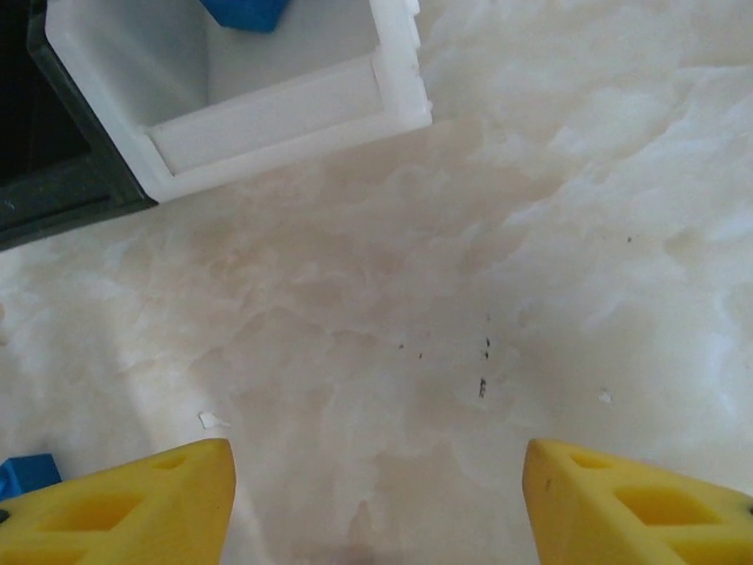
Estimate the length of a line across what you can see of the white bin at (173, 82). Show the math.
Physical size ~ 12.6 cm
Opposite edges: (87, 100), (427, 100)
Size in the image = 427 - 87 = 340 px
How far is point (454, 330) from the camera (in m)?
0.17
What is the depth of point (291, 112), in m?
0.17
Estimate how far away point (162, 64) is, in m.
0.20
